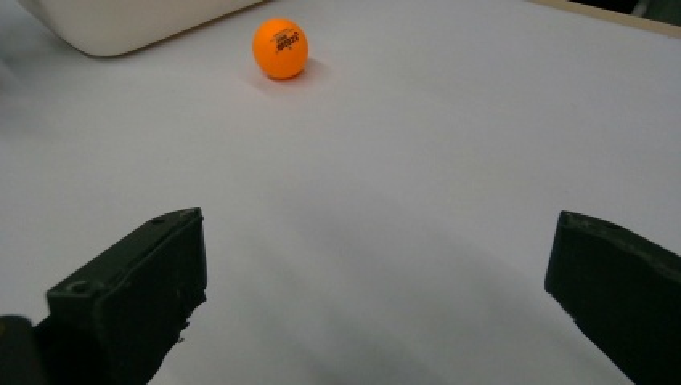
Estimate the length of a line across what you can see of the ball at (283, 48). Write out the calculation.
True size ≈ 3.8 cm
Edges: (252, 48), (307, 48)
Size in the image = 307 - 252 = 55 px
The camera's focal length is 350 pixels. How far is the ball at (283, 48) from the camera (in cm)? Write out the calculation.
Depth = focal length · true size / size in the image = 350 · 3.8 / 55 = 24.2 cm
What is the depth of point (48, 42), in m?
0.305
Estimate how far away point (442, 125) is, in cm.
21.9
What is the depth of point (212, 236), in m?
0.168
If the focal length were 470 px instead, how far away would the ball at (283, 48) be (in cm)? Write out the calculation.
Depth = focal length · true size / size in the image = 470 · 3.8 / 55 = 32.5 cm
